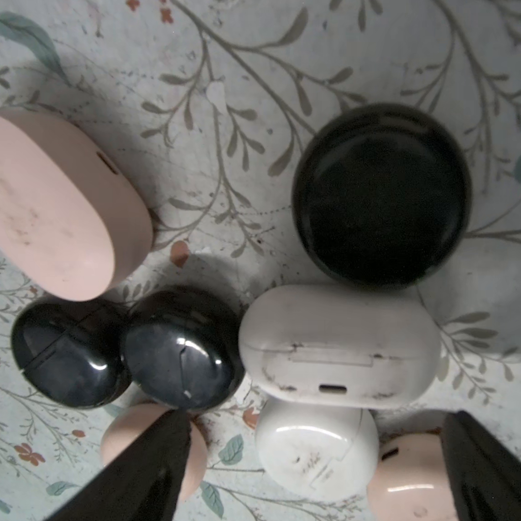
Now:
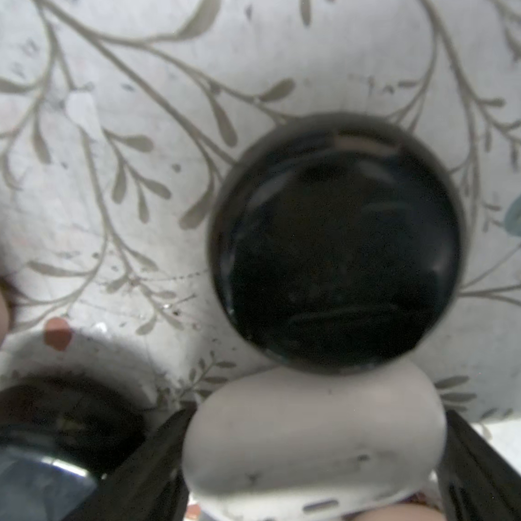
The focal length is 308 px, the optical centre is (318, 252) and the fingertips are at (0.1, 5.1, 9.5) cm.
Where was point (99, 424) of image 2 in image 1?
[214, 319]
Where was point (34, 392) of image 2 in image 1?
[169, 293]
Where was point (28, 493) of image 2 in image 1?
[170, 362]
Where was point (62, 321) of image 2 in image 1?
[183, 244]
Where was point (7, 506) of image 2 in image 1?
[157, 370]
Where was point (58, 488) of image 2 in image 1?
[189, 362]
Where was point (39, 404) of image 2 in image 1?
[176, 300]
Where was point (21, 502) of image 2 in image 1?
[166, 368]
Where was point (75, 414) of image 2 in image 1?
[200, 309]
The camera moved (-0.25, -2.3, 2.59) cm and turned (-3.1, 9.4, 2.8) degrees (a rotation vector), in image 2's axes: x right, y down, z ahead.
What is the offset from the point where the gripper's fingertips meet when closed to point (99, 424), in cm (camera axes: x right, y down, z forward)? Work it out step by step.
In image 1: (214, 319)
Lens distortion: small
With the camera's turn undone = (214, 319) rotated by (3.1, -9.4, -2.8) degrees = (159, 312)
Disparity in y = 312 - 424 = -112 px
Pixels from centre = 312 - 252 = 60 px
Depth = (focal length × move down - pixels from centre × move ahead) / disparity = (308 × (-2.3) - 60 × 2.59) / (-112) = (-708.4 - 155.4) / (-112) = -863.8 / (-112) = 7.7 cm
Right of the camera ≈ -5.5 cm
Down from the camera ≈ 4.1 cm
From the fingertips = (right, down, depth) - fingertips = (-5.5, 4.1, 7.7) - (0.1, 5.1, 9.5) = (-5.6, -1.0, -1.8) cm
Between the fingers? no
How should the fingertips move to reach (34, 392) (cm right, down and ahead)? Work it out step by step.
In image 1: (169, 293)
Lens distortion: small
With the camera's turn undone = (169, 293) rotated by (3.1, -9.4, -2.8) degrees = (104, 289)
Disparity in y = 289 - 392 = -103 px
Pixels from centre = 289 - 252 = 37 px
Depth = (focal length × move down - pixels from centre × move ahead) / disparity = (308 × (-2.3) - 37 × 2.59) / (-103) = (-708.4 - 95.83) / (-103) = -804.23 / (-103) = 7.8 cm
Right of the camera = (x - centre x) × depth / focal length = (34 - 318) × 7.8 / 308 = -7.2 cm
Down from the camera = (y - centre y) × depth / focal length = (392 - 252) × 7.8 / 308 = 3.5 cm
From the fingertips = (right, down, depth) - fingertips = (-7.2, 3.5, 7.8) - (0.1, 5.1, 9.5) = (-7.3, -1.6, -1.7) cm
Between the fingers? no
